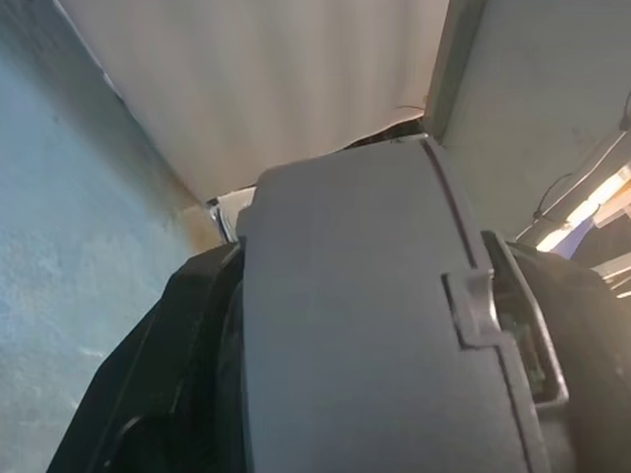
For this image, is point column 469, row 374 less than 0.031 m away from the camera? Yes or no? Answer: no
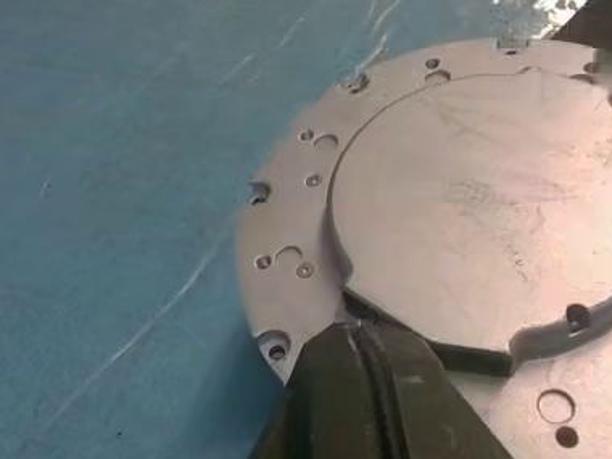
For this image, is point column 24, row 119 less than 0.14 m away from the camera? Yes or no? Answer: no
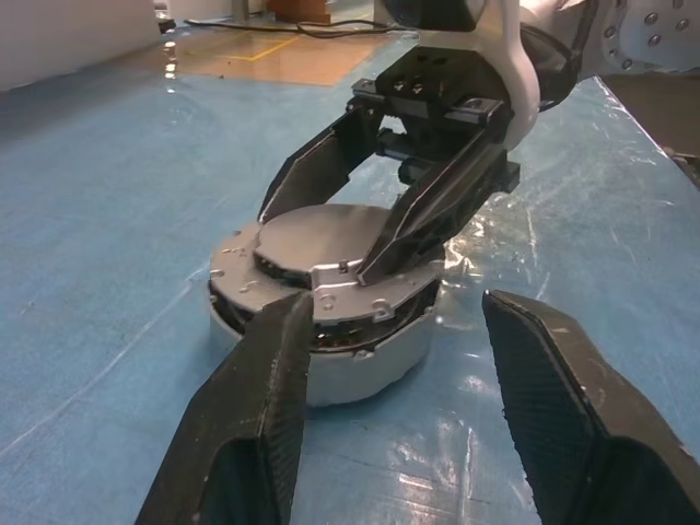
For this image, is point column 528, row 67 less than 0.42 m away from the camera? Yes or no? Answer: yes
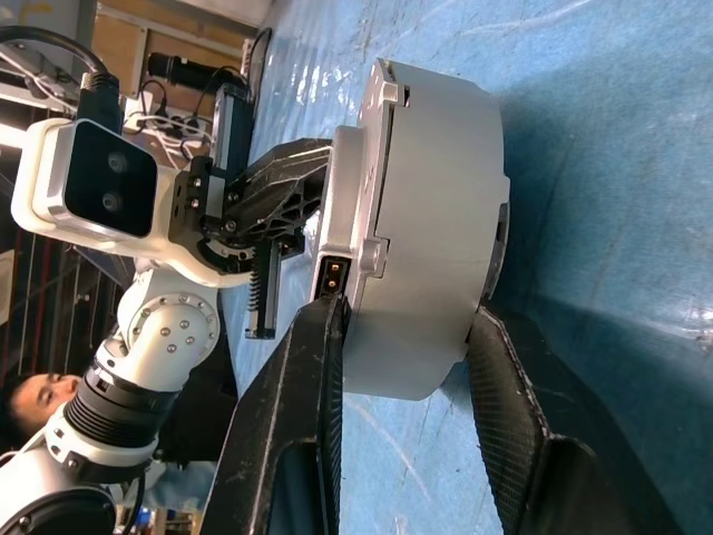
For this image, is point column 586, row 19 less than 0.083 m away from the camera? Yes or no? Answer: no
